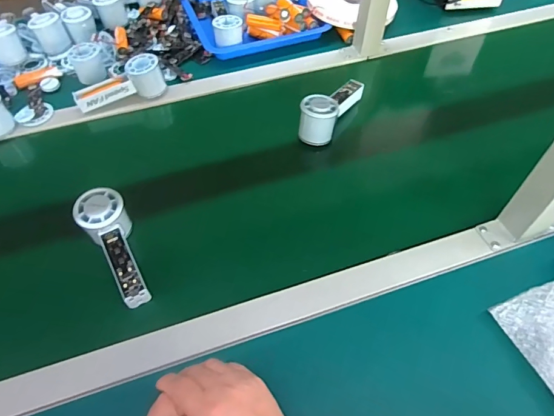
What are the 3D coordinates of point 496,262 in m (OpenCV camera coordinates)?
(0.267, 0.067, 0.491)

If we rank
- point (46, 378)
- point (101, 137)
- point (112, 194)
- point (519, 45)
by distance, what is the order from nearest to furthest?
point (46, 378) < point (112, 194) < point (101, 137) < point (519, 45)

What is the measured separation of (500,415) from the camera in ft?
1.37

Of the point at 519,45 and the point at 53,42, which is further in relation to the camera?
the point at 519,45

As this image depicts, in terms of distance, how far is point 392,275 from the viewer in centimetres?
48.7

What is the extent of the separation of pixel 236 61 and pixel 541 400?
68.3 centimetres

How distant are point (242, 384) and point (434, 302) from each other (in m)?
0.25

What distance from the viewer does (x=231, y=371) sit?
35.4 centimetres

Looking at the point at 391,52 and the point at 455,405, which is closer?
the point at 455,405

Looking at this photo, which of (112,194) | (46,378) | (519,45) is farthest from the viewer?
(519,45)

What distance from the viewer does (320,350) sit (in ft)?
1.46

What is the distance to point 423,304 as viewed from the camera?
1.530 ft

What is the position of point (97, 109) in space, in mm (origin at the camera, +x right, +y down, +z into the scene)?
(-307, -168, 670)

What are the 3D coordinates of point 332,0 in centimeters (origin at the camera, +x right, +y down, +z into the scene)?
(11.1, -41.8, 79.6)

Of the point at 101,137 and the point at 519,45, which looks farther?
the point at 519,45

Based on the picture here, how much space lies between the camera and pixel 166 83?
69.7 cm

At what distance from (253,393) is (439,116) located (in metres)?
0.88

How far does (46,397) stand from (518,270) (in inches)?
21.60

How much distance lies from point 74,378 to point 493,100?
0.98m

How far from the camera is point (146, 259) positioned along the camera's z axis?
557 millimetres

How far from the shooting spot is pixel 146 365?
0.43 meters

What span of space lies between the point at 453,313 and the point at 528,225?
5.47 inches

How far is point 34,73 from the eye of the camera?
71.1 centimetres
